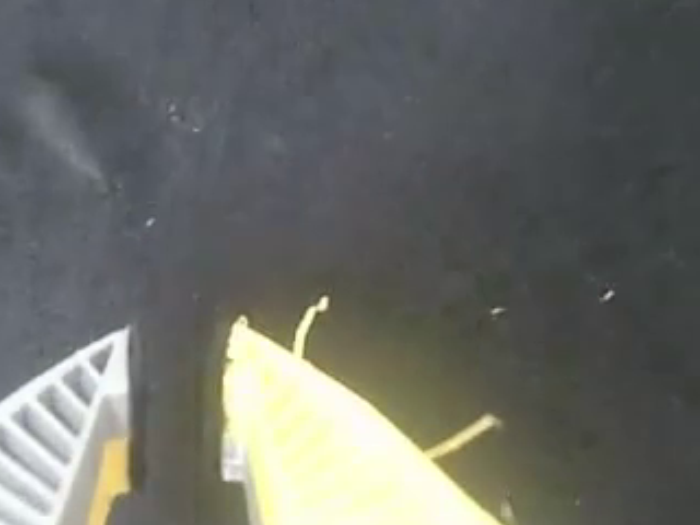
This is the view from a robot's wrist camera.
<question>depth of the spot at pixel [158, 154]
Roughly is fine. Say it as you would aloud.</question>
<answer>Fourteen centimetres</answer>
<question>depth of the spot at pixel [539, 68]
Roughly is fine. Say it as you would aloud.</question>
<answer>Fourteen centimetres</answer>
<question>depth of the spot at pixel [698, 281]
Roughly is fine. Say it as you would aloud.</question>
<answer>Fifteen centimetres</answer>
